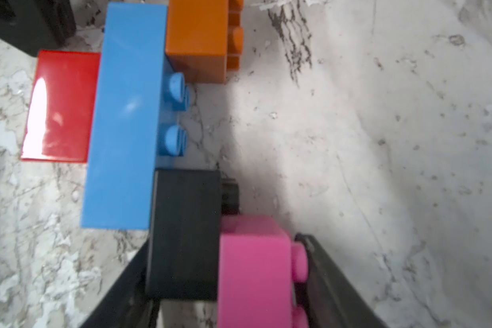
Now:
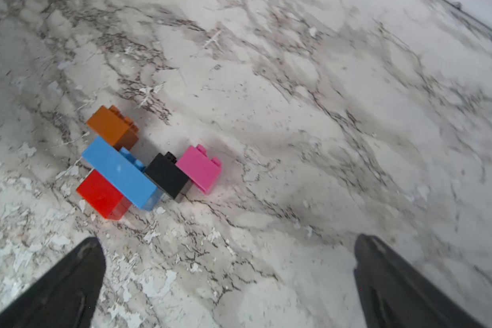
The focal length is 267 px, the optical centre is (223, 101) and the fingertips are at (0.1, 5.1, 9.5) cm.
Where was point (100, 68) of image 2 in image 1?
out of view
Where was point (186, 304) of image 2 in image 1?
out of view
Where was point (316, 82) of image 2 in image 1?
out of view
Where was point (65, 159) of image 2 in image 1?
[93, 7]
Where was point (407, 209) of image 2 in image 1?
out of view
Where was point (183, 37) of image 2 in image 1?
out of view
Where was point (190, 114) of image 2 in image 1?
[347, 92]
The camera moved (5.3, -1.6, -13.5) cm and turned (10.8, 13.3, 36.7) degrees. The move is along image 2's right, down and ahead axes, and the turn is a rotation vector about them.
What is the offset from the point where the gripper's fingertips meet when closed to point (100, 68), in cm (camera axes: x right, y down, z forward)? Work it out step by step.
Match in image 1: out of view, so can't triangulate
Depth: about 27.3 cm
Right of the camera: about -12.5 cm
Down from the camera: about -3.2 cm
From the fingertips = (right, down, depth) - fingertips = (-12.5, -3.2, 27.3) - (0.1, 5.1, 9.5) = (-12.6, -8.3, 17.8) cm
If I closed now, would that point be between the fingertips? no
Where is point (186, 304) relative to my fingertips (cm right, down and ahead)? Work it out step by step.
Match in image 1: out of view, so can't triangulate
Depth: about 20.0 cm
Right of the camera: about -2.7 cm
Down from the camera: about 14.2 cm
From the fingertips = (right, down, depth) - fingertips = (-2.7, 14.2, 20.0) - (0.1, 5.1, 9.5) = (-2.8, 9.1, 10.5) cm
If I closed now, would that point be between the fingertips? no
